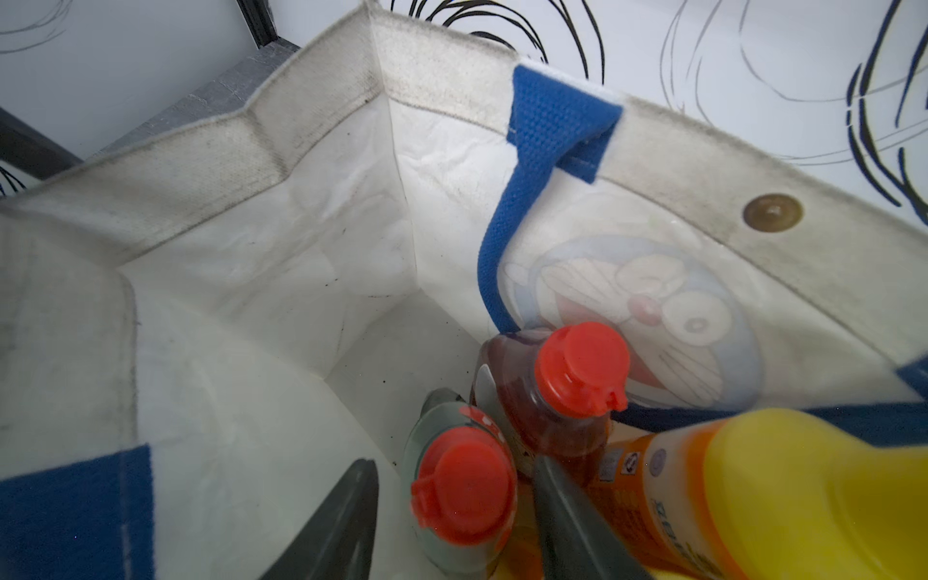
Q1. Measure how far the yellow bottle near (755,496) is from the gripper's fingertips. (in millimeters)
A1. About 86 millimeters straight-line.

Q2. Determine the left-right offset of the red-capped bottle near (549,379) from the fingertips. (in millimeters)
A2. It comes to 32 millimeters right.

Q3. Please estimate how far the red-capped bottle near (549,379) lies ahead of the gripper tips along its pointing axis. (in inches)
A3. 1.0 inches along the approach axis.

